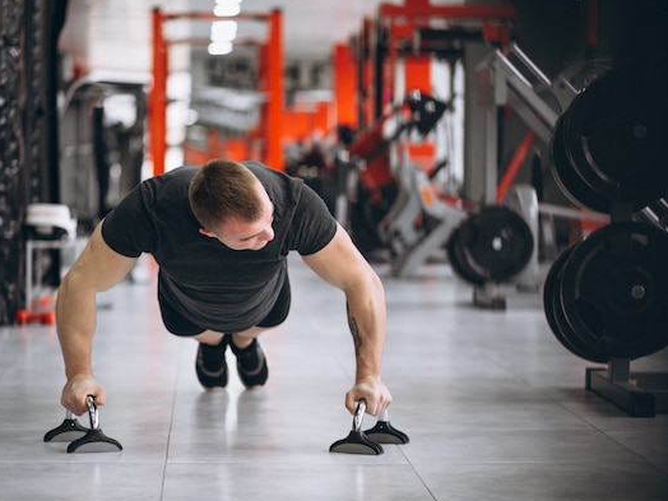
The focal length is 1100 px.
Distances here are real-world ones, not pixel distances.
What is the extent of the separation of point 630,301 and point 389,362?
1.24m

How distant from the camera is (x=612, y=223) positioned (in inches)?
120

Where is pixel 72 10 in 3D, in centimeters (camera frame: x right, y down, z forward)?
(-349, -319, 1465)

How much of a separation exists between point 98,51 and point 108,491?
17759 mm

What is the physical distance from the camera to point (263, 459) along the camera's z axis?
98.4 inches

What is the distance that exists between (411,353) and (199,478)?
209 cm

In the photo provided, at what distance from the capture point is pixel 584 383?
3629 mm

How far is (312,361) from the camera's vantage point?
411 cm

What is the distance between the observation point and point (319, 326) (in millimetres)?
5223

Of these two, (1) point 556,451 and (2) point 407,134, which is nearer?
(1) point 556,451

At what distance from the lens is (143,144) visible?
7.36 m

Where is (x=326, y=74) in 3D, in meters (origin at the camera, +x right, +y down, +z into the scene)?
(-0.14, -3.49, 21.80)

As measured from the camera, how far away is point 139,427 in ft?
9.37

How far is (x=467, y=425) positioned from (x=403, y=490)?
2.40 ft

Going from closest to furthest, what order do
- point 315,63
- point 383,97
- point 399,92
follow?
point 383,97, point 399,92, point 315,63

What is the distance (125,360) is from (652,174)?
206cm

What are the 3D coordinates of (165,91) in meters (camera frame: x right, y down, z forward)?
(-1.93, -1.82, 12.54)

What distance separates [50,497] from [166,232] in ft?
1.92

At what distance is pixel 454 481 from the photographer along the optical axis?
2306 millimetres

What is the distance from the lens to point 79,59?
2044 cm

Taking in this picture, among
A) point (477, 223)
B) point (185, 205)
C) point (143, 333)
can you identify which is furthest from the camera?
point (477, 223)

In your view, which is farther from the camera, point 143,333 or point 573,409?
point 143,333
